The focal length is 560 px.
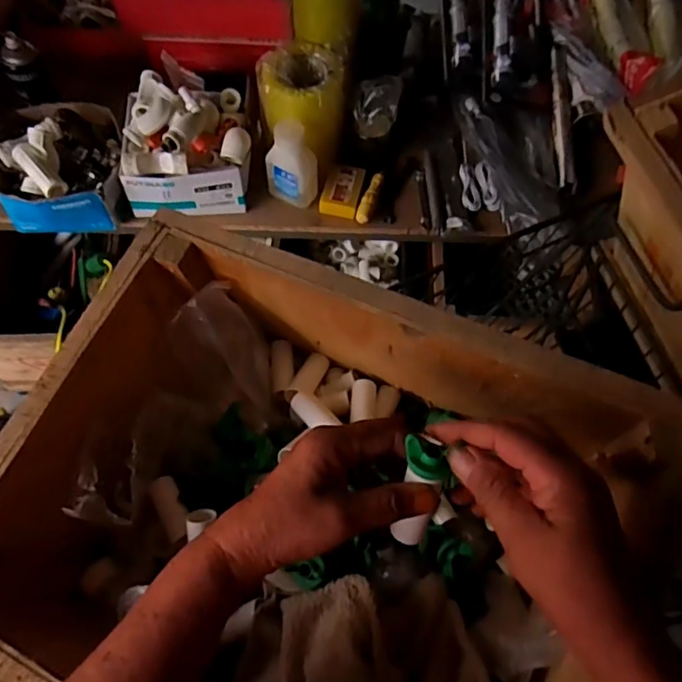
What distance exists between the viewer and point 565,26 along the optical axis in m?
1.23

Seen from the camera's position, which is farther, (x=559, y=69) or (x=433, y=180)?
(x=559, y=69)

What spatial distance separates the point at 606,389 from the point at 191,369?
31.1cm

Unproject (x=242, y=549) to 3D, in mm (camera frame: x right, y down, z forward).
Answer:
(-52, 110, 291)

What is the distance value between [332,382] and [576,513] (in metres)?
0.30

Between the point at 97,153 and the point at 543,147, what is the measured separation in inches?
32.72

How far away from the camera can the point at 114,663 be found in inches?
10.48

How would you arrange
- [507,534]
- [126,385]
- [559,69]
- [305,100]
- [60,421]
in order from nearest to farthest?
[507,534] < [60,421] < [126,385] < [305,100] < [559,69]

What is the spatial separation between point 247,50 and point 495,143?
544 mm

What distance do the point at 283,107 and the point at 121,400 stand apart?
0.64 meters

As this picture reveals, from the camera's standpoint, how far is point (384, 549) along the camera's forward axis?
45.3 cm

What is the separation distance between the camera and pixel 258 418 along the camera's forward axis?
0.49 m

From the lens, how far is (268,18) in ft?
3.65

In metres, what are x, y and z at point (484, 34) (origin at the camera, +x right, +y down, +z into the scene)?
(0.308, -0.657, 1.197)

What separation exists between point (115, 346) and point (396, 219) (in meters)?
0.70

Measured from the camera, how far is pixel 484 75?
1150mm

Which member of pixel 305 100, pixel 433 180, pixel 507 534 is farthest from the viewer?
pixel 433 180

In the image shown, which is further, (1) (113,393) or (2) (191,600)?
(1) (113,393)

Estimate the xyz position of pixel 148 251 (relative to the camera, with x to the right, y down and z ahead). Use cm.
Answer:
(-14.4, -6.7, 41.5)

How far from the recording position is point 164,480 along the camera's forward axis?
1.490 feet

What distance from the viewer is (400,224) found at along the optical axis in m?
1.01

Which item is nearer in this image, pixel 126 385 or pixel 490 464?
pixel 490 464

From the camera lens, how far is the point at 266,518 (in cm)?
29.6
